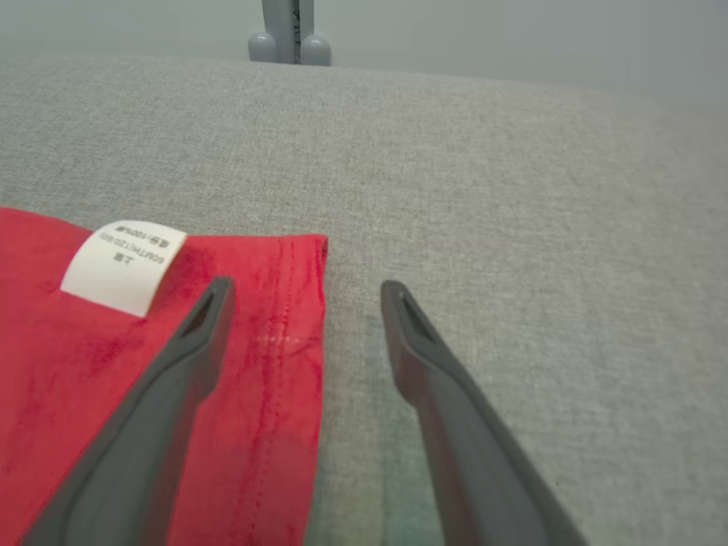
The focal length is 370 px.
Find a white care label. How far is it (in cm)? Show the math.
Location: (123, 265)
Endpoints: (104, 305), (140, 220)
Span in the image = sqrt((140 - 104)**2 + (305 - 220)**2) = 92 px
Physical span ~ 2.9 cm
Distance = focal length * physical span / span in the image = 370 * 2.9 / 92 = 11.7 cm
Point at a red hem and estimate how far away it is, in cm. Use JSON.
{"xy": [283, 319], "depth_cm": 11.6}
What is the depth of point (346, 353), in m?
0.11
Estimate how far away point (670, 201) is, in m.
0.15
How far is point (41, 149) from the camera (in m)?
0.17
